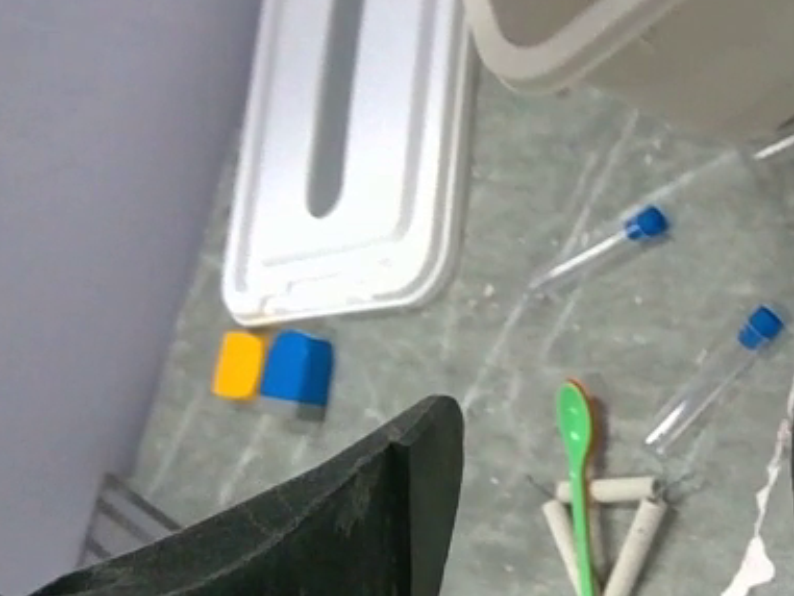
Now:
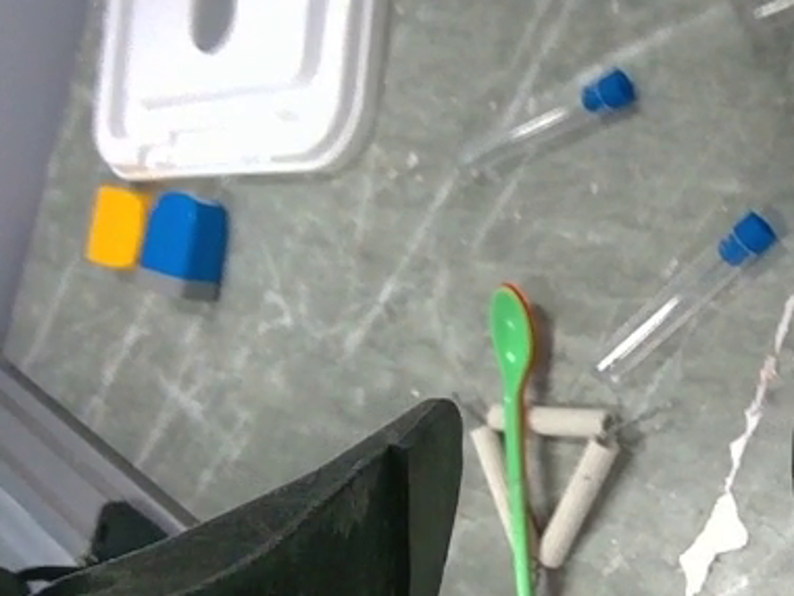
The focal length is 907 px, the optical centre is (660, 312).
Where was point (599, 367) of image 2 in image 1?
[647, 442]
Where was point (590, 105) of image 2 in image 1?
[632, 235]
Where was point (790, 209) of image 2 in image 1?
[792, 302]
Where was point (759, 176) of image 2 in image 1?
[767, 279]
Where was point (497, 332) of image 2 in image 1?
[562, 419]
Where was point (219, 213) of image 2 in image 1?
[326, 347]
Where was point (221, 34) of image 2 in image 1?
[331, 202]
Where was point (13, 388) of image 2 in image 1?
[137, 515]
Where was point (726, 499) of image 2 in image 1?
[756, 540]
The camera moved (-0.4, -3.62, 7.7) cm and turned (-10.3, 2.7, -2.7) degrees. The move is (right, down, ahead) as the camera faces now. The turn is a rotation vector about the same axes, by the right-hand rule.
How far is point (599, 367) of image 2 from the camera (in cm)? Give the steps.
Same point in image 1: (647, 442)
Lens distortion: small
Corrected for the turn = (647, 442) rotated by (10.3, -2.7, 2.7) degrees = (602, 276)
Parallax in y = 276 - 367 = -91 px
Pixels from centre = 276 - 312 = -36 px
Depth = (focal length × move down - pixels from centre × move ahead) / parallax = (907 × (-3.62) - (-36) × 7.7) / (-91) = (-3283.34 - (-277.2)) / (-91) = -3006.14 / (-91) = 33.0 cm
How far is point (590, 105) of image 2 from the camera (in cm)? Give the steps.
Same point in image 1: (632, 235)
Lens distortion: small
Corrected for the turn = (632, 235) rotated by (10.3, -2.7, 2.7) degrees = (595, 64)
Parallax in y = 64 - 105 = -41 px
Pixels from centre = 64 - 312 = -248 px
Depth = (focal length × move down - pixels from centre × move ahead) / parallax = (907 × (-3.62) - (-248) × 7.7) / (-41) = (-3283.34 - (-1909.6)) / (-41) = -1373.74 / (-41) = 33.5 cm
